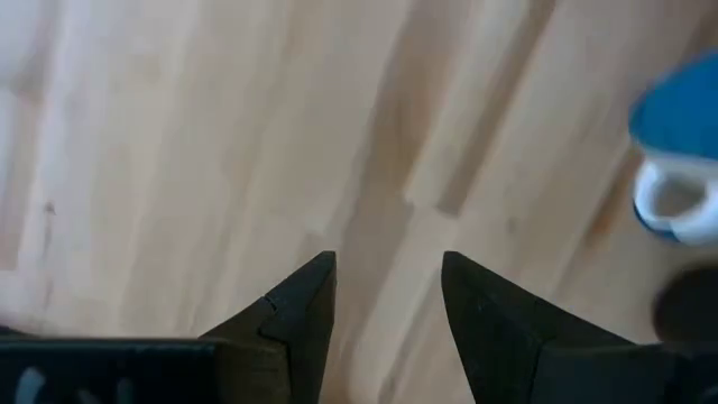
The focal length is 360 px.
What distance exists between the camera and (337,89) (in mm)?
249

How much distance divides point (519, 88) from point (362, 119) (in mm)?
108

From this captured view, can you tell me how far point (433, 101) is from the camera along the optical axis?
24.8cm

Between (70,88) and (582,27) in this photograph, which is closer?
(582,27)

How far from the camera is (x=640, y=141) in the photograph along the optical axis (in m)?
0.231

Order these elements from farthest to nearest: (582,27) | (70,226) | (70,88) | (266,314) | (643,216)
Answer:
1. (70,226)
2. (70,88)
3. (582,27)
4. (643,216)
5. (266,314)

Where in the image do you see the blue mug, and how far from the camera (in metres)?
(679, 112), 0.193 metres

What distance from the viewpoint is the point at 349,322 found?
28.9 cm

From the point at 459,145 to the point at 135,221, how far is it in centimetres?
24.9

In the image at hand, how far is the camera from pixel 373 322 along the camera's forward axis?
288 mm

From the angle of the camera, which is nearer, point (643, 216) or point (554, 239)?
point (643, 216)

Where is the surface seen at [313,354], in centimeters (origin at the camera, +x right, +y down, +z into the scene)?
(-1.0, 3.0, 7.4)

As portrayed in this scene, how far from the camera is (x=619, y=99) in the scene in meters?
0.242

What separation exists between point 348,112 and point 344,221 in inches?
3.09

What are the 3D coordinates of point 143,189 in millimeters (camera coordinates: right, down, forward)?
(-164, -12, 271)

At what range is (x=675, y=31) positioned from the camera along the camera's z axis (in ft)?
0.761

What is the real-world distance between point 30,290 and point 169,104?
0.198 m

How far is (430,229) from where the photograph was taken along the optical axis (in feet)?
0.881
